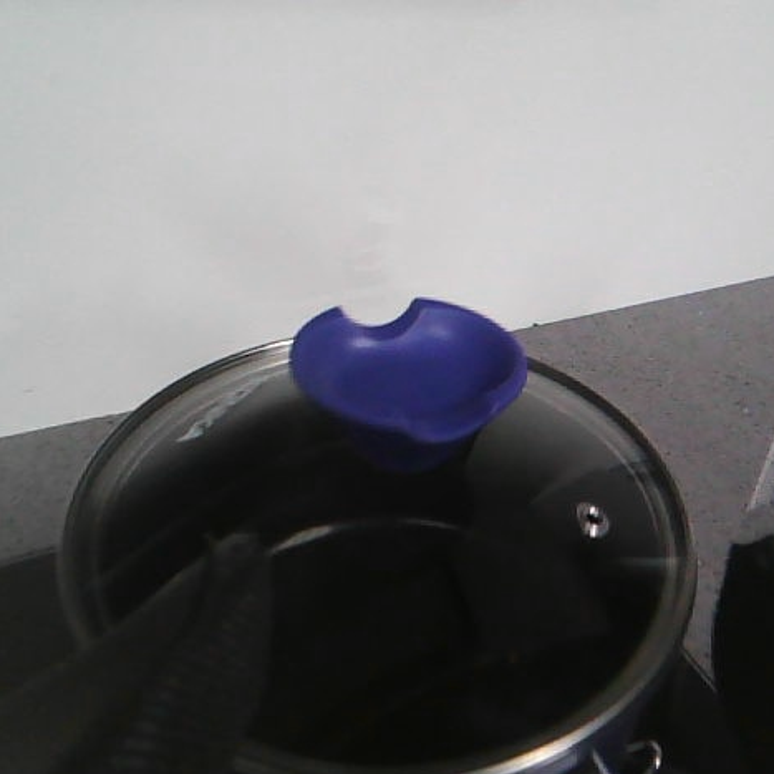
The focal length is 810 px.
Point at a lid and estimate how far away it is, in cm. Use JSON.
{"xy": [473, 604], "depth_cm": 20.5}
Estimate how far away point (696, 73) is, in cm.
56.4
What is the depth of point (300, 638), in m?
0.194
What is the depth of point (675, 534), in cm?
23.3
